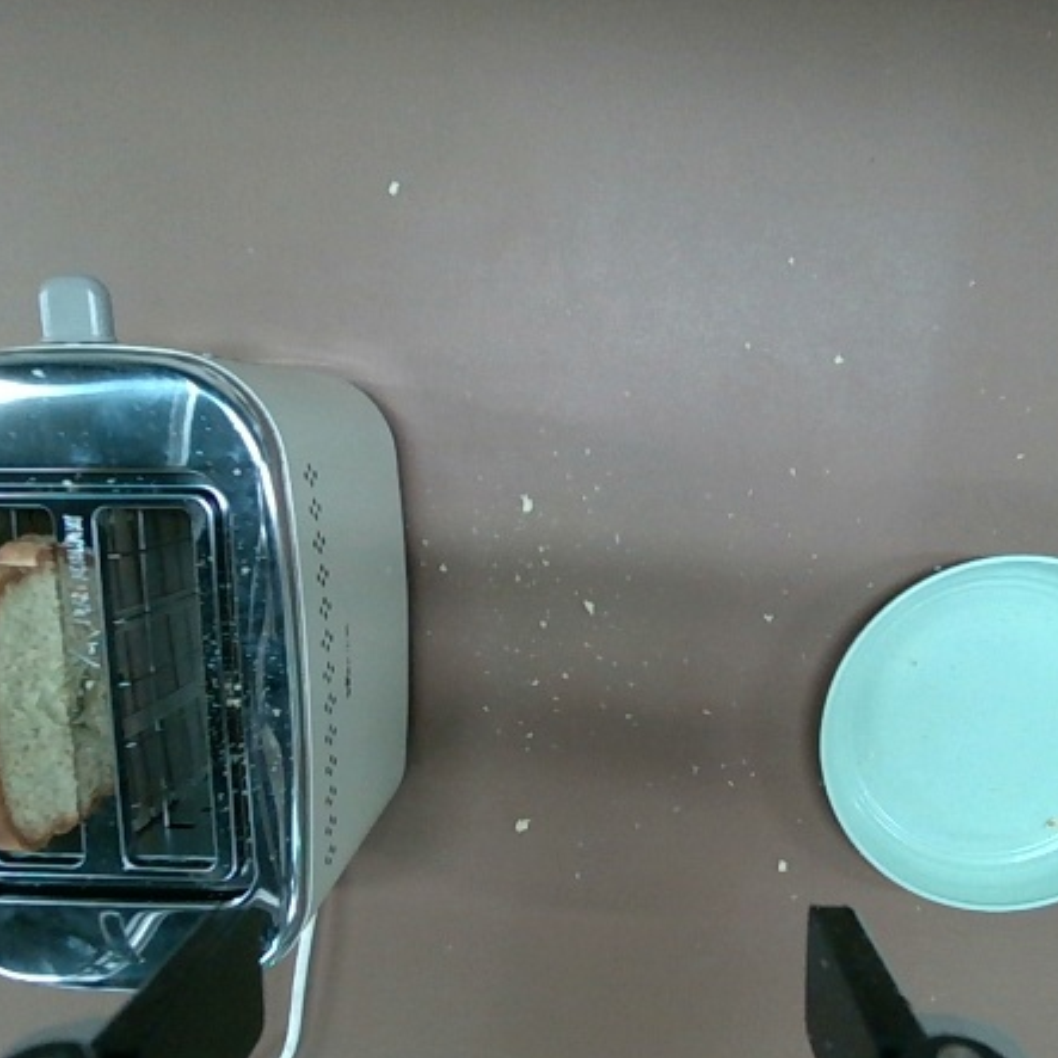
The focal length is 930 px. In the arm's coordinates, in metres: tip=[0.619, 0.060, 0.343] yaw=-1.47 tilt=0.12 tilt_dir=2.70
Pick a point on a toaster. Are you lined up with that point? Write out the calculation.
Toaster: pixel (218, 495)
Going straight down, the gripper lands at: (615, 568)
Gap right in the picture ≈ -0.130 m
Gap up in the picture ≈ 0.061 m
Picture right, in the arm's axes = (cos(yaw), sin(yaw)) = (cos(-1.47), sin(-1.47)) = (0.101, -0.995)
Picture up, in the arm's axes = (-sin(yaw), cos(yaw)) = (0.995, 0.101)
Move = gap right × picture right + gap up × picture up = -0.130 × (0.101, -0.995) + 0.061 × (0.995, 0.101) = (0.048, 0.136) m
Goal = tip + move = (0.619, 0.060) + (0.048, 0.136) = (0.667, 0.196) m
Distance to move = √(0.048² + 0.136²) = 0.144 m
Lined up (within 0.02 m)? 0.144 ≥ 0.02, so no
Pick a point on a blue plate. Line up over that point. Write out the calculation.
Blue plate: pixel (1009, 722)
Going straight down, the gripper lands at: (615, 568)
Gap right in the picture ≈ 0.215 m
Gap up in the picture ≈ -0.087 m
Picture right, in the arm's axes = (cos(yaw), sin(yaw)) = (cos(-1.47), sin(-1.47)) = (0.101, -0.995)
Picture up, in the arm's axes = (-sin(yaw), cos(yaw)) = (0.995, 0.101)
Move = gap right × picture right + gap up × picture up = 0.215 × (0.101, -0.995) + (-0.087) × (0.995, 0.101) = (-0.065, -0.223) m
Goal = tip + move = (0.619, 0.060) + (-0.065, -0.223) = (0.554, -0.163) m
Distance to move = √((-0.065)² + (-0.223)²) = 0.232 m
Already lined up (within 0.02 m)? 0.232 ≥ 0.02, so no
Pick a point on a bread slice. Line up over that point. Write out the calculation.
Bread slice: pixel (17, 691)
Going straight down, the gripper lands at: (615, 568)
Gap right in the picture ≈ -0.192 m
Gap up in the picture ≈ -0.001 m
Picture right, in the arm's axes = (cos(yaw), sin(yaw)) = (cos(-1.47), sin(-1.47)) = (0.101, -0.995)
Picture up, in the arm's axes = (-sin(yaw), cos(yaw)) = (0.995, 0.101)
Move = gap right × picture right + gap up × picture up = -0.192 × (0.101, -0.995) + (-0.001) × (0.995, 0.101) = (-0.020, 0.191) m
Goal = tip + move = (0.619, 0.060) + (-0.020, 0.191) = (0.599, 0.251) m
Distance to move = √((-0.020)² + 0.191²) = 0.192 m
Already lined up (within 0.02 m)? 0.192 ≥ 0.02, so no
